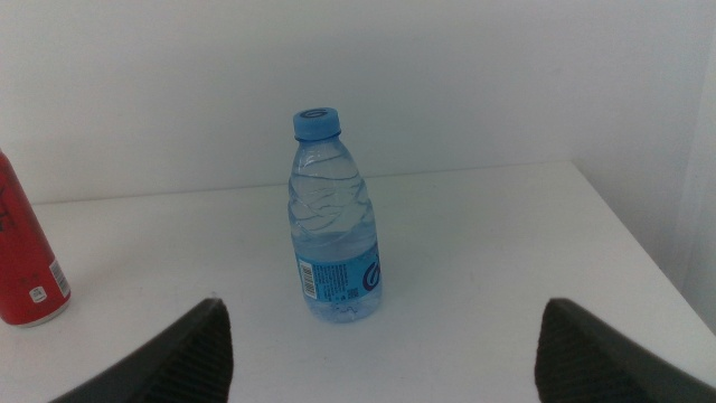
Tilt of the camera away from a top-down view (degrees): 65 deg
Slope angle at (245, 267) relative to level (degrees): 0 deg
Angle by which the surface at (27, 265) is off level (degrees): 83 deg
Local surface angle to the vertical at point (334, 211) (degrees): 12 deg
